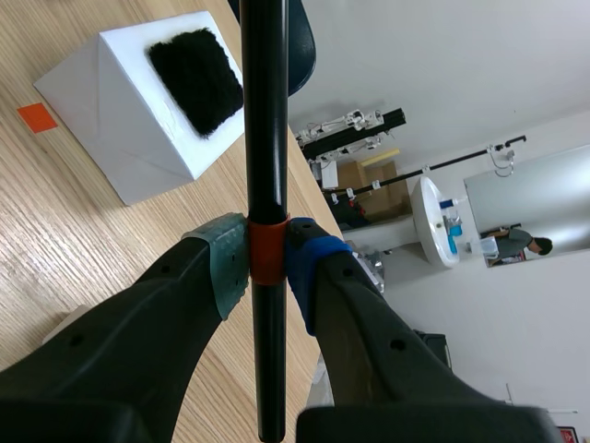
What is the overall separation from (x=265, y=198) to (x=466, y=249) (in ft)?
8.265

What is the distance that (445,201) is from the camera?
7.910 ft

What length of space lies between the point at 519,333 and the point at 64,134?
8.247 feet

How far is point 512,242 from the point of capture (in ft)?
7.440

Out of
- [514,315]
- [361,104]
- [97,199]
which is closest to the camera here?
[97,199]

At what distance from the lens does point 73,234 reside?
260mm

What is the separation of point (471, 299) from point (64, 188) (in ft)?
8.088

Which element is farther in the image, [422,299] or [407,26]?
[422,299]

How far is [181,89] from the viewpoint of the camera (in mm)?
272

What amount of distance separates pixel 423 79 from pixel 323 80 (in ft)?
1.666

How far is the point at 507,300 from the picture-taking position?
221.3 cm

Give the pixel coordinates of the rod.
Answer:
(265, 138)

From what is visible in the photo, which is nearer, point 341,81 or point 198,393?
point 198,393

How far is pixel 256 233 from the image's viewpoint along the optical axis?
12.0 cm

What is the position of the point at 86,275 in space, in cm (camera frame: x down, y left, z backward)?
(4.1, 15.6, -26.1)

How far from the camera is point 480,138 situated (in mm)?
2390

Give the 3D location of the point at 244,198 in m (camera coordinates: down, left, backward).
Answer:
(-0.026, 0.071, -0.459)

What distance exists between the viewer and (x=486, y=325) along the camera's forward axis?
7.328ft
